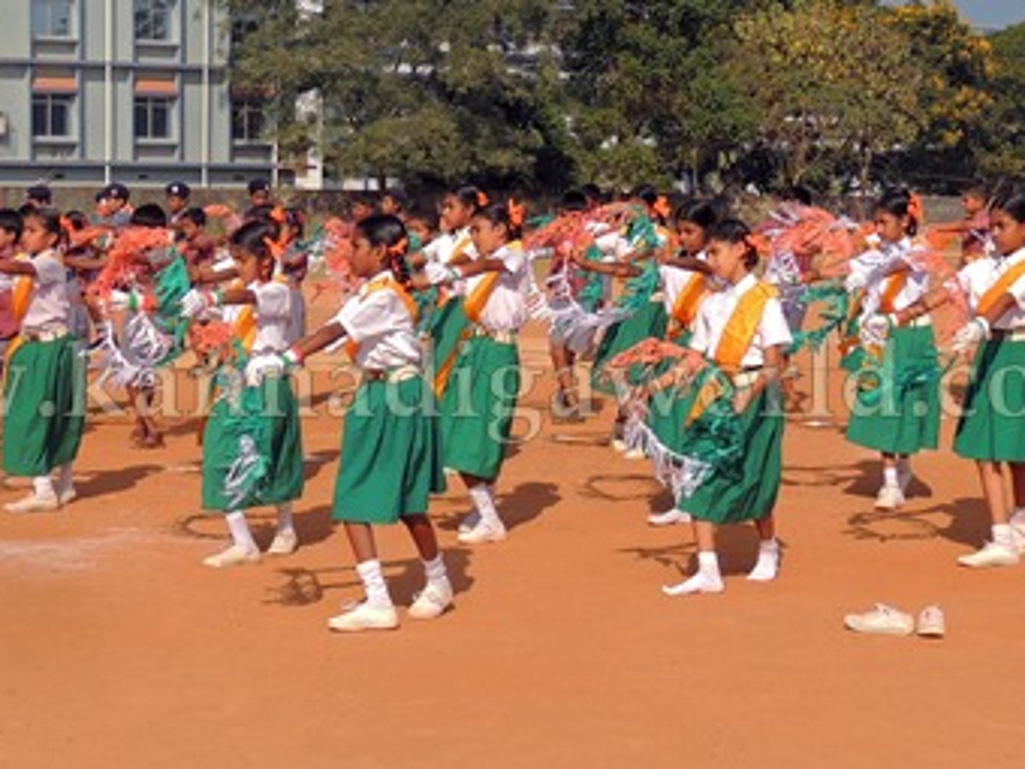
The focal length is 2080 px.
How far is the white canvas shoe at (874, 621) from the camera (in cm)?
878.1
